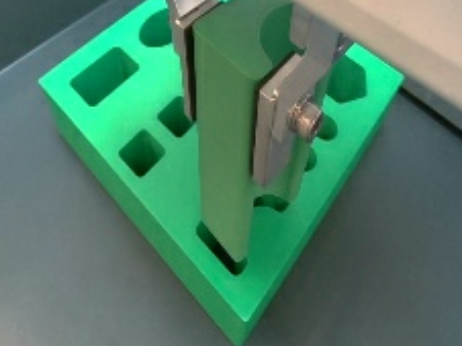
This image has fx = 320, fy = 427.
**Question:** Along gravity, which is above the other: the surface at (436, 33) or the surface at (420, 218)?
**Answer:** surface at (436, 33)

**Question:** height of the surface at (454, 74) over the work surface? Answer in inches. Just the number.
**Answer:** 7.8

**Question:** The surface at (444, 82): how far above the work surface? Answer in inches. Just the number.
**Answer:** 7.7

